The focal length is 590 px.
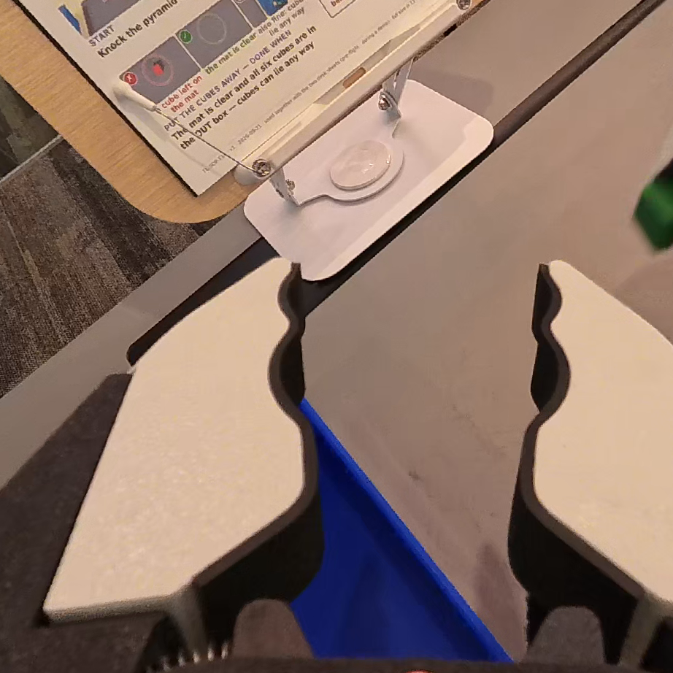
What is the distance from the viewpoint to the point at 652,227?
264 mm

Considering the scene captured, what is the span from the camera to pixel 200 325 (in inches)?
4.22

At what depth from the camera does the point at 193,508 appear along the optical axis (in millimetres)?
76

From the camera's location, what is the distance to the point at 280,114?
397mm

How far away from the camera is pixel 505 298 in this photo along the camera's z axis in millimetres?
424

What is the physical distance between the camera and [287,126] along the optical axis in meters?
0.396

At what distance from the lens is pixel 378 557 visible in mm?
374

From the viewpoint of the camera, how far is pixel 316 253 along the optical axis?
52.8 centimetres

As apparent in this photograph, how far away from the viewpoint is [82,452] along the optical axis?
0.085 meters
